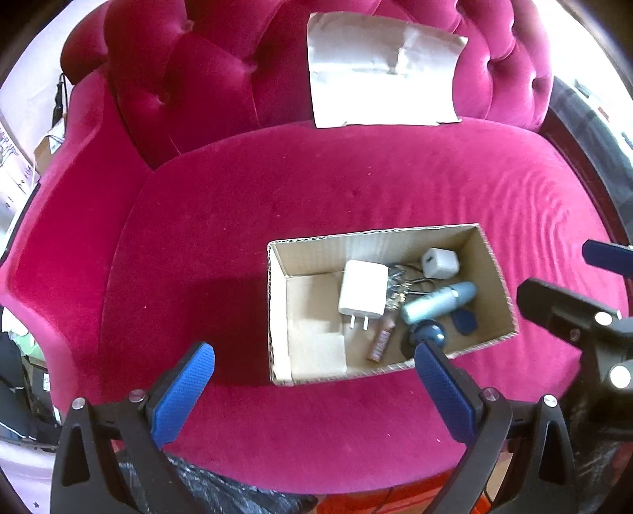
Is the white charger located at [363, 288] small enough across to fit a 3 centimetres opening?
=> No.
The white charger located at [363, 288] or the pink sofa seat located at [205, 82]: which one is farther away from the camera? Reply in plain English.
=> Between the white charger located at [363, 288] and the pink sofa seat located at [205, 82], the more distant from the lens is the pink sofa seat.
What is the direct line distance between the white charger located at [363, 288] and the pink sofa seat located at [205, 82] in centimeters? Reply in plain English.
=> The straight-line distance between the white charger located at [363, 288] and the pink sofa seat located at [205, 82] is 44.6 centimetres.
